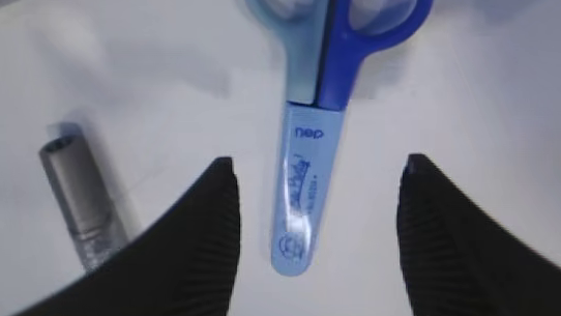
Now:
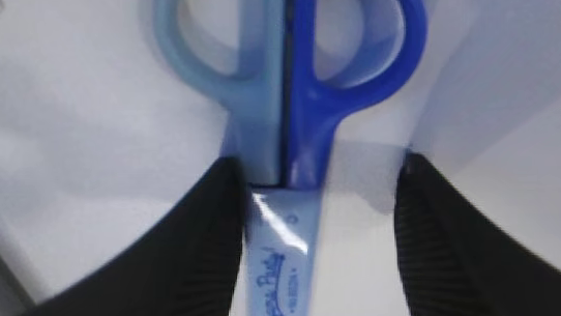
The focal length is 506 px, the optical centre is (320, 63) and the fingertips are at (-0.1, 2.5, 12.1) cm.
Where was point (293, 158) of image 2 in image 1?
[326, 84]
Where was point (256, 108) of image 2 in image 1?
[304, 44]
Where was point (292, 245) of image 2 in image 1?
[316, 154]
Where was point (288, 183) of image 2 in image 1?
[319, 104]
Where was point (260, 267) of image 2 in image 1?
[290, 170]
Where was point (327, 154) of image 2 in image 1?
[352, 84]
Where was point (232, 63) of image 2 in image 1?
[290, 11]
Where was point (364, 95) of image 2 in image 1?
[383, 41]
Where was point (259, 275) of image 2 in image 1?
[289, 176]
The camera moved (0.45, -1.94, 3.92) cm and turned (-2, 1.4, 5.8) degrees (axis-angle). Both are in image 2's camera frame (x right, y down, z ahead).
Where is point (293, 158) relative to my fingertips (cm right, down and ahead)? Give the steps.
Same point in image 1: (326, 84)
Lens distortion: small
Without the rotation = (326, 84) rotated by (2, -1.4, -5.8) degrees = (315, 66)
Shift in y = 66 − 158 = -92 px
Pixels from centre = 66 − 63 = 3 px
Depth = (focal length × move down − pixels from centre × move ahead) / shift = (506 × (-1.94) − 3 × 3.92) / (-92) = (-981.64 − 11.76) / (-92) = -993.4 / (-92) = 10.8 cm
Right of the camera = (x − centre x) × depth / focal length = (293 − 320) × 10.8 / 506 = -0.6 cm
Down from the camera = (y − centre y) × depth / focal length = (158 − 63) × 10.8 / 506 = 2.0 cm
From the fingertips = (right, down, depth) − fingertips = (-0.6, 2.0, 10.8) − (-0.1, 2.5, 12.1) = (-0.5, -0.5, -1.3) cm
Would the fingertips close on that exact spot? maybe
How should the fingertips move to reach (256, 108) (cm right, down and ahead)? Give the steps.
Same point in image 1: (304, 44)
Lens distortion: small
Without the rotation = (304, 44) rotated by (2, -1.4, -5.8) degrees = (289, 29)
Shift in y = 29 − 108 = -79 px
Pixels from centre = 29 − 63 = -34 px
Depth = (focal length × move down − pixels from centre × move ahead) / shift = (506 × (-1.94) − (-34) × 3.92) / (-79) = (-981.64 − (-133.28)) / (-79) = -848.36 / (-79) = 10.7 cm
Right of the camera = (x − centre x) × depth / focal length = (256 − 320) × 10.7 / 506 = -1.4 cm
Down from the camera = (y − centre y) × depth / focal length = (108 − 63) × 10.7 / 506 = 1.0 cm
From the fingertips = (right, down, depth) − fingertips = (-1.4, 1.0, 10.7) − (-0.1, 2.5, 12.1) = (-1.3, -1.5, -1.4) cm
Would the fingertips close on that exact spot? no
